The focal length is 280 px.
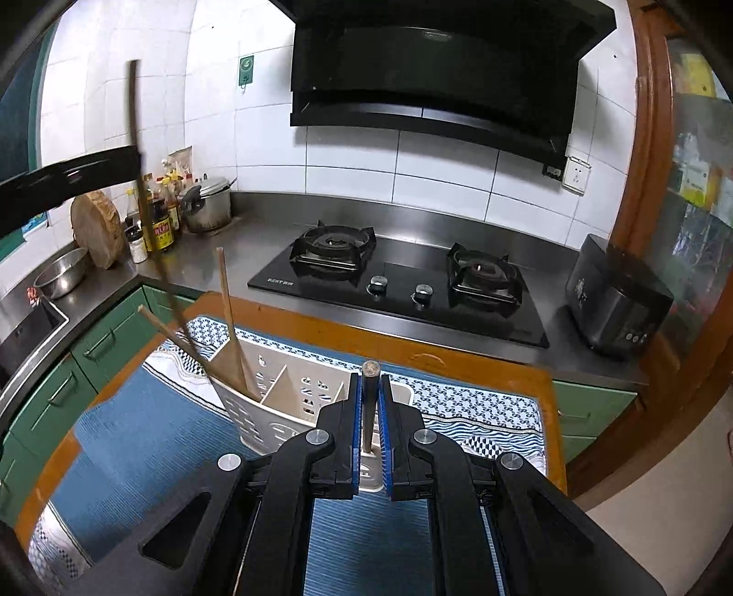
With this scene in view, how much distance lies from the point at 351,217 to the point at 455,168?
404mm

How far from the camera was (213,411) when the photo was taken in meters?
0.347

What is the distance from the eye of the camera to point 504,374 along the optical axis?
18.06 inches

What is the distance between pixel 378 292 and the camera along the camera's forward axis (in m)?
0.666

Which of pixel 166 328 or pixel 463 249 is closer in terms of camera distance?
pixel 166 328

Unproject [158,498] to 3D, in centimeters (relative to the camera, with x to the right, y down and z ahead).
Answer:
(-25.6, 23.1, 21.9)

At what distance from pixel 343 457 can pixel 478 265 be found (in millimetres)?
756

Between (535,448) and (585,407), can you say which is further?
(585,407)

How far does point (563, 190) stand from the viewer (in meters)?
0.714

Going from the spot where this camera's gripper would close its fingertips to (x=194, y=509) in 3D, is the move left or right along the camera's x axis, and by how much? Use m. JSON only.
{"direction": "left", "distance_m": 0.044}

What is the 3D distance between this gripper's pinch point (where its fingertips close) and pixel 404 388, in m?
0.121

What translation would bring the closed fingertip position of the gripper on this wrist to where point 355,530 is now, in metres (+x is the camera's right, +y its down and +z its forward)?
(-0.012, 0.203, 0.112)

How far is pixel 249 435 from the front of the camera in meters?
0.288

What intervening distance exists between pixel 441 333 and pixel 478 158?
60.3 cm

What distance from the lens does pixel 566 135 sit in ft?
1.833

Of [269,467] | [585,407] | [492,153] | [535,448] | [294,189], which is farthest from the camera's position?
[294,189]

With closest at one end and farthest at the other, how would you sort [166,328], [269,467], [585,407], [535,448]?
[269,467]
[166,328]
[535,448]
[585,407]

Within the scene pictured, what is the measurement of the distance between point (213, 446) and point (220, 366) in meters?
0.141

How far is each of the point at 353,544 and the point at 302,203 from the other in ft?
3.338

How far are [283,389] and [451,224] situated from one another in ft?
2.644

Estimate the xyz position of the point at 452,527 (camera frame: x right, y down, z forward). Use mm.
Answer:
(19, 47, 46)

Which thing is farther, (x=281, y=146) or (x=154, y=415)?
(x=281, y=146)

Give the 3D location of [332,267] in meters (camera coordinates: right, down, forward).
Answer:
(-0.087, -0.121, 0.750)

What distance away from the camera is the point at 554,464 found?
0.303m

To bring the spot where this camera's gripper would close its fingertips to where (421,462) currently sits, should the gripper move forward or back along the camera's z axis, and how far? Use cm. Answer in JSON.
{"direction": "back", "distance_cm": 5.7}

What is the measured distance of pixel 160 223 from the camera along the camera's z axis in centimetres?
74.7

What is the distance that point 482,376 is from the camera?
0.455 meters
